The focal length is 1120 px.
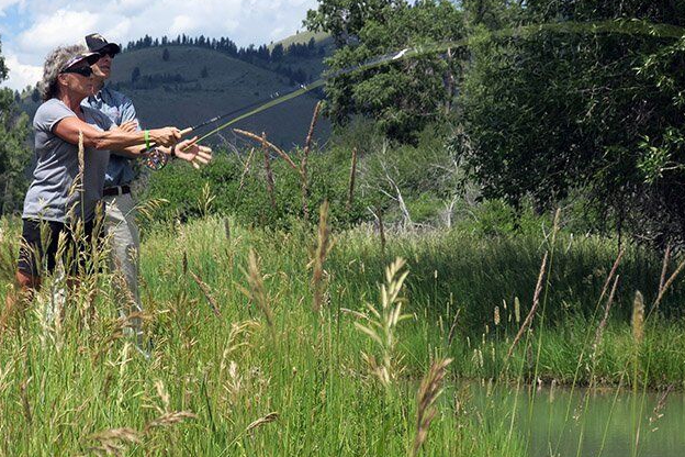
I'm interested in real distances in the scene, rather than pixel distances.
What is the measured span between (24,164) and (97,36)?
61.5 m

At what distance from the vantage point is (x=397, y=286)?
2.33m

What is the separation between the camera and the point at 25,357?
3.01 metres

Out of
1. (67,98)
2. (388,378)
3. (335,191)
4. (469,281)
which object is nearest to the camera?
(388,378)

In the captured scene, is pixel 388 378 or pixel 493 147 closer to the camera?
pixel 388 378

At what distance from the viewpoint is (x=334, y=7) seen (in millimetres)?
57738

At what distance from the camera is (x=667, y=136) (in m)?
10.3

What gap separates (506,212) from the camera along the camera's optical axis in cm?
2330

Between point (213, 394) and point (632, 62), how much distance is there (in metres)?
7.95

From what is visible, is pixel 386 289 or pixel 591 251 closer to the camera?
pixel 386 289

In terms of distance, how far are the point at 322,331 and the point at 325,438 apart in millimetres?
399

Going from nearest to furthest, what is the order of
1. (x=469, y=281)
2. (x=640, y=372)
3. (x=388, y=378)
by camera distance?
(x=388, y=378) → (x=640, y=372) → (x=469, y=281)

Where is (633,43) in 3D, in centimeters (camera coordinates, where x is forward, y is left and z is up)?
(1094, -279, 177)

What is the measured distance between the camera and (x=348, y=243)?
49.4 feet

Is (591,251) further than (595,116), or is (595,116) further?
(591,251)

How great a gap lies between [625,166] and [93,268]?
8.25 meters

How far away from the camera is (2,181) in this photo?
62.4m

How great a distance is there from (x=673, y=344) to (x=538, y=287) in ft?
22.4

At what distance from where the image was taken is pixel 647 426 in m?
7.54

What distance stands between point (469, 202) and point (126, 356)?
25.0 meters

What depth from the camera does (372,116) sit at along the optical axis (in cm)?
5461

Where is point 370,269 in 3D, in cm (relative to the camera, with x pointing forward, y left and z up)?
(1258, -31, -46)

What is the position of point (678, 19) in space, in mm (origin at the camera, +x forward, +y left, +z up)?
(10540, -3094, 1925)
